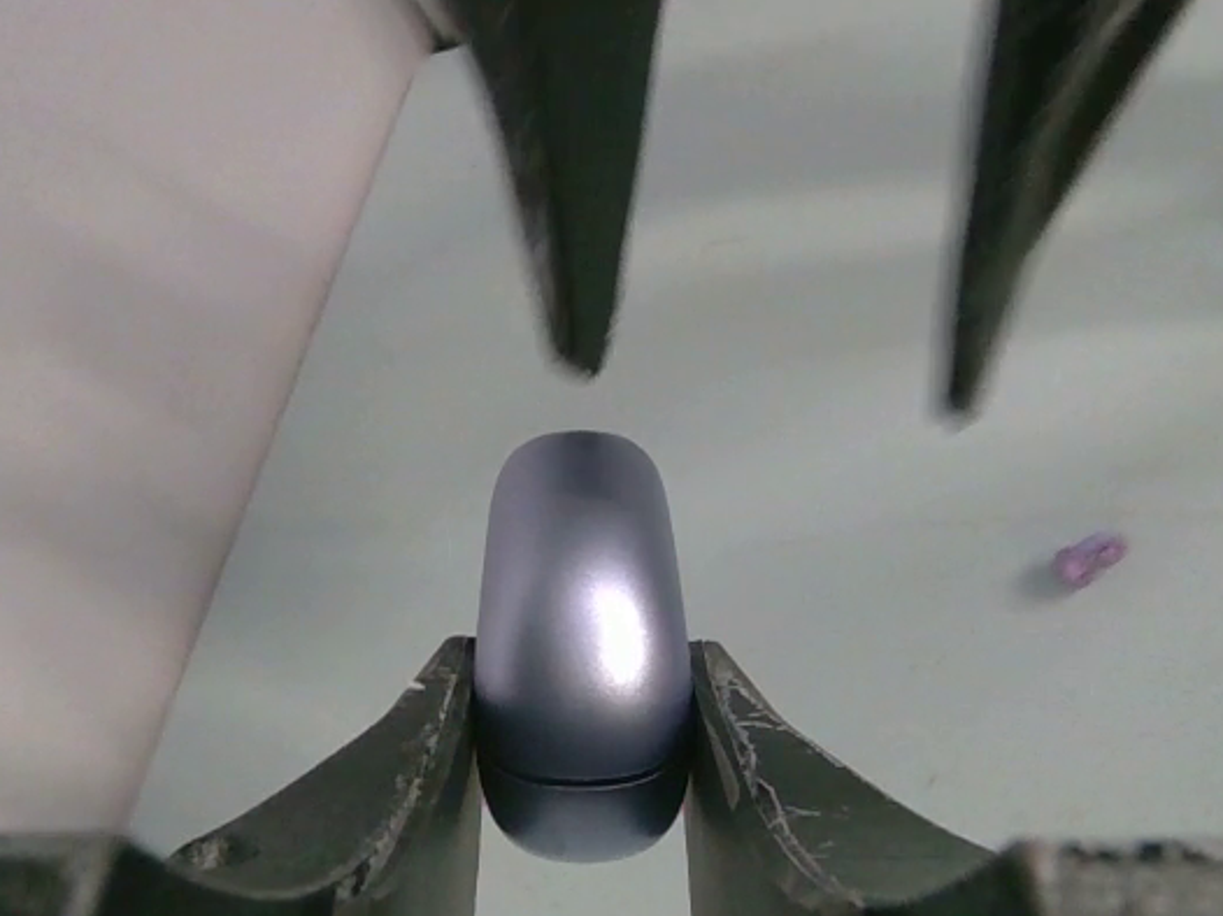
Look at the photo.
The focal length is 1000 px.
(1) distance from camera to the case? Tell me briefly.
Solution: Around 119 mm.
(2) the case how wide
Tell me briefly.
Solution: Just about 27 mm.
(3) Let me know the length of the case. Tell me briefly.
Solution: around 59 mm
